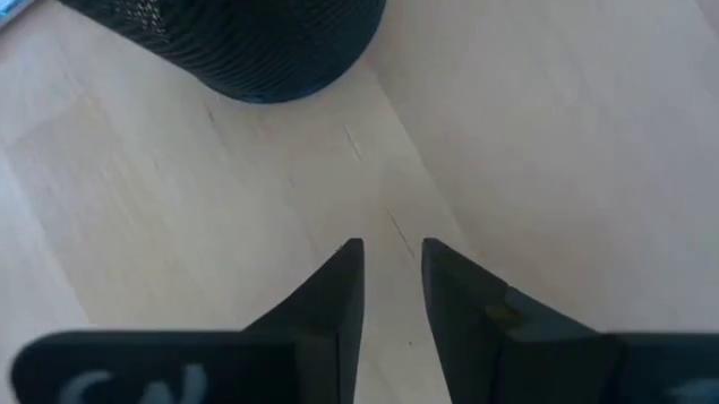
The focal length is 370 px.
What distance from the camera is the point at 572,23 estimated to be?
0.420ft

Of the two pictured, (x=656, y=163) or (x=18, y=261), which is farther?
(x=18, y=261)

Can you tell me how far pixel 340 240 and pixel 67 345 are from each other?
10.6cm

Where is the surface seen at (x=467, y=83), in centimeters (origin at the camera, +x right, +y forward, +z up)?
(3.9, 13.2, 4.3)

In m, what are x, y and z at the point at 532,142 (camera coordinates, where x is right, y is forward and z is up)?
(0.061, 0.127, 0.021)

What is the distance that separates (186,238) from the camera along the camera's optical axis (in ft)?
0.495

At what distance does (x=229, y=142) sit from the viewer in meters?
0.149

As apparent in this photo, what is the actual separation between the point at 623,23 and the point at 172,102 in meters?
0.175

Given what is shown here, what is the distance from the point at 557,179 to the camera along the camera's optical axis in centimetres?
12.5

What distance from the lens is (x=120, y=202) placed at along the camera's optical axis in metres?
0.158

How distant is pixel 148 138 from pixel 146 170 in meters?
0.014

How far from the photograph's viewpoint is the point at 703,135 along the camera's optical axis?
0.118m

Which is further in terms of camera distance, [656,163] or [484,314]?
[656,163]

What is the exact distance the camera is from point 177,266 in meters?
0.151

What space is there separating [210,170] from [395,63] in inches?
3.38

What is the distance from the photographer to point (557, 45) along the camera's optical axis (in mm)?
128

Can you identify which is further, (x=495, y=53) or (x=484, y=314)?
(x=495, y=53)

